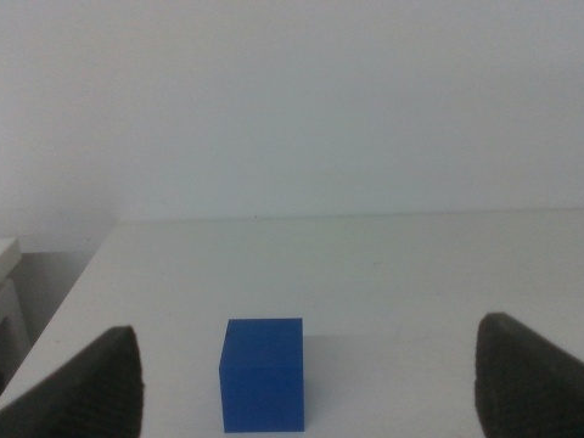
**Question:** How far do you reckon pixel (439, 125) is from pixel (68, 179)?
Options: 5 cm | 21 cm | 42 cm | 11 cm
**Answer:** 42 cm

**Question:** How far do you reckon pixel (535, 48) is from pixel (528, 147)?
Options: 11 cm | 15 cm
**Answer:** 11 cm

**Question:** How far do you reckon pixel (406, 364) is from pixel (100, 252)?
Options: 17 cm | 8 cm | 74 cm | 35 cm
**Answer:** 35 cm

**Question:** Is pixel (68, 179) nearer the camera than pixel (555, 377), or is it the reverse?
Options: pixel (68, 179) | pixel (555, 377)
**Answer:** pixel (555, 377)

**Question:** Does the gap between the lens and pixel (439, 125) exceed 110 cm?
Options: Yes | No
**Answer:** No

**Question:** Which is nearer in depth, pixel (535, 48) or pixel (406, 364)?
Options: pixel (406, 364) | pixel (535, 48)
**Answer:** pixel (406, 364)

**Question:** For this image, determine the depth of pixel (100, 252).
Options: 99 cm | 59 cm
**Answer:** 59 cm

**Question:** How far does the camera sit from pixel (528, 147)?
Options: 191 cm | 109 cm | 36 cm | 62 cm
**Answer:** 62 cm

